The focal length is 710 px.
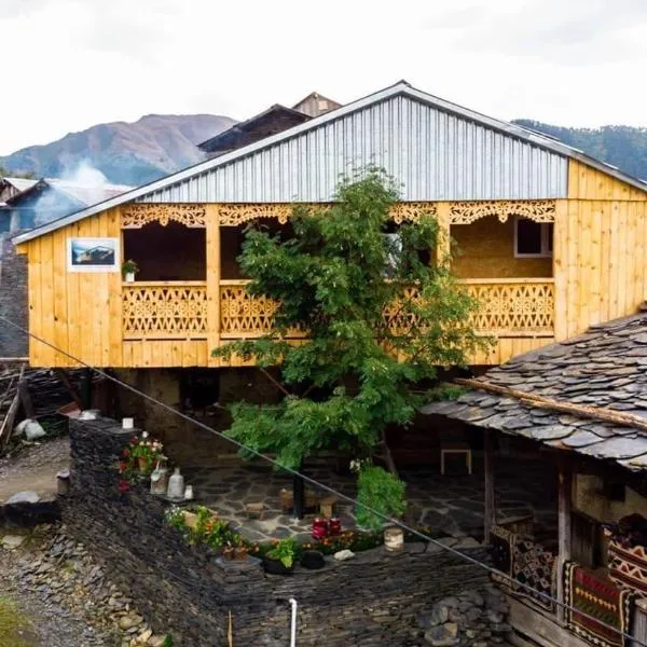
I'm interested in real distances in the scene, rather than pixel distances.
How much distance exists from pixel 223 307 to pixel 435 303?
12.7 feet

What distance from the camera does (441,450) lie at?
567 inches

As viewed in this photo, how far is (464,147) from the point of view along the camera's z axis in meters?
12.4

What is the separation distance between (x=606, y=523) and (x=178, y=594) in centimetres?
670

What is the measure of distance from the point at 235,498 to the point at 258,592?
3.12 m

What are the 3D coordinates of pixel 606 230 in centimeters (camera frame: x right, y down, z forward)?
(501, -165, 1250)

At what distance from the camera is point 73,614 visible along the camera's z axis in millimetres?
12609

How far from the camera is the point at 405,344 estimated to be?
37.2ft

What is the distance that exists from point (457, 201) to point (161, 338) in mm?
5758

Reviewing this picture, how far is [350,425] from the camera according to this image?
1014 cm

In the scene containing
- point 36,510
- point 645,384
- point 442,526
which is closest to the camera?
point 645,384

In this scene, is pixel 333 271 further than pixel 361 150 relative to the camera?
No

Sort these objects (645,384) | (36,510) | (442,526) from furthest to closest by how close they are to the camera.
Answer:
1. (36,510)
2. (442,526)
3. (645,384)

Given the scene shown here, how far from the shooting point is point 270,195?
1231cm

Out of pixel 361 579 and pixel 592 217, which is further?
pixel 592 217

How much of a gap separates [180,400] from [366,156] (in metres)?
7.46

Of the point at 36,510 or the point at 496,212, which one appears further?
the point at 36,510

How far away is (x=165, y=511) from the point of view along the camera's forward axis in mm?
11734

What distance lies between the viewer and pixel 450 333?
11141mm

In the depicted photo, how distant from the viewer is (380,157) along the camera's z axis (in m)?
12.3

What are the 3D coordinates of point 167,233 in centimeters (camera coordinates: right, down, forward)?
(-359, -208, 1627)

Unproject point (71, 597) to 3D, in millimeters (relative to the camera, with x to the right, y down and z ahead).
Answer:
(-4668, 5088, 13086)

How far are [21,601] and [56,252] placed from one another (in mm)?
6391
